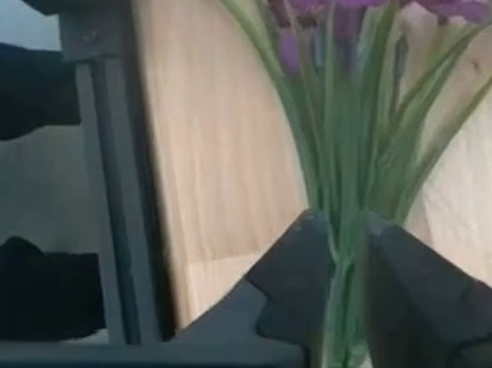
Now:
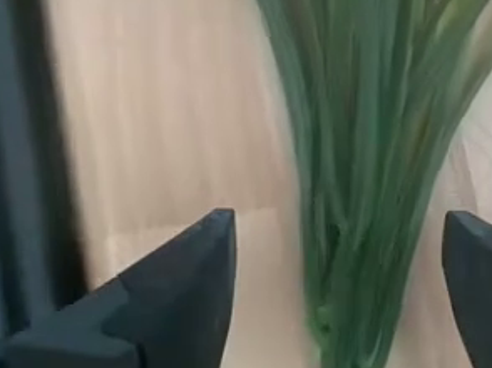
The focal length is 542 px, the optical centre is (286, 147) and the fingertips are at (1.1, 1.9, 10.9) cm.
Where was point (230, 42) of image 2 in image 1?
[267, 137]
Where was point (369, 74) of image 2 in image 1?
[349, 161]
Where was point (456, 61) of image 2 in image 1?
[411, 152]
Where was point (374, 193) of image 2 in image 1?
[361, 236]
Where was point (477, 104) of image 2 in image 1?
[433, 178]
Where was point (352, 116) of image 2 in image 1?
[339, 188]
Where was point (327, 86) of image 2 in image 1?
[330, 165]
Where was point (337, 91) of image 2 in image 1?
[330, 171]
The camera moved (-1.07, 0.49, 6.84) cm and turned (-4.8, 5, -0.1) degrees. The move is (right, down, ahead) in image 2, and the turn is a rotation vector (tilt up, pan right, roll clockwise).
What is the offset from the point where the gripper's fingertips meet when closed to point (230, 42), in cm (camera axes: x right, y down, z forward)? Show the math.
In image 1: (267, 137)
Lens distortion: small
Without the rotation = (267, 137) rotated by (4.8, -5, 0.1) degrees = (219, 91)
Shift in y = 91 - 42 = 49 px
Pixels from centre = 91 - 147 = -56 px
Depth = (focal length * move down - pixels from centre * move ahead) / shift = (542 * 0.49 - (-56) * 6.84) / 49 = (265.58 - (-383.04)) / 49 = 648.62 / 49 = 13.2 cm
Right of the camera = (x - centre x) * depth / focal length = (230 - 286) * 13.2 / 542 = -1.4 cm
Down from the camera = (y - centre y) * depth / focal length = (42 - 147) * 13.2 / 542 = -2.6 cm
Offset = (right, down, depth) - fingertips = (-1.4, -2.6, 13.2) - (1.1, 1.9, 10.9) = (-2.5, -4.5, 2.3) cm
Is that point where the fingertips would close? no
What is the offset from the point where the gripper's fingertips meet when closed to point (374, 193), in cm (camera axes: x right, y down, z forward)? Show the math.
In image 1: (361, 236)
Lens distortion: small
Without the rotation = (361, 236) rotated by (4.8, -5, 0.1) degrees = (313, 189)
Shift in x = 313 - 374 = -61 px
Pixels from centre = 313 - 286 = 27 px
Depth = (focal length * move right - pixels from centre * move ahead) / shift = (542 * (-1.07) - 27 * 6.84) / (-61) = (-579.94 - 184.68) / (-61) = -764.62 / (-61) = 12.5 cm
Right of the camera = (x - centre x) * depth / focal length = (374 - 286) * 12.5 / 542 = 2.0 cm
Down from the camera = (y - centre y) * depth / focal length = (193 - 147) * 12.5 / 542 = 1.1 cm
Offset = (right, down, depth) - fingertips = (2.0, 1.1, 12.5) - (1.1, 1.9, 10.9) = (0.9, -0.8, 1.6) cm
Is that point where the fingertips would close? no
